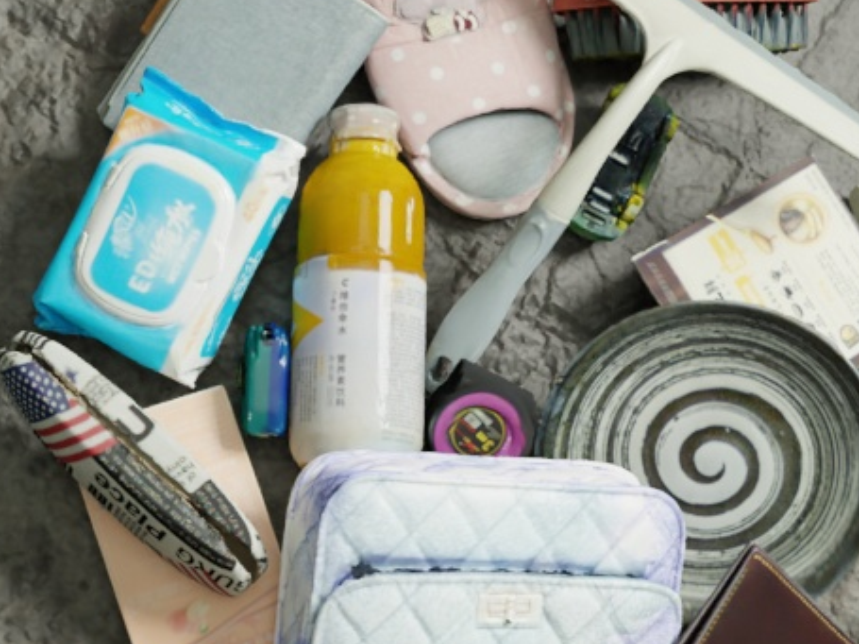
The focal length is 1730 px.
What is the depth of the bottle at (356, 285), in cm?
88.2
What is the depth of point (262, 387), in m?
0.861
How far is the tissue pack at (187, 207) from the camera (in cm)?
85.9
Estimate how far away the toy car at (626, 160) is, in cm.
94.3
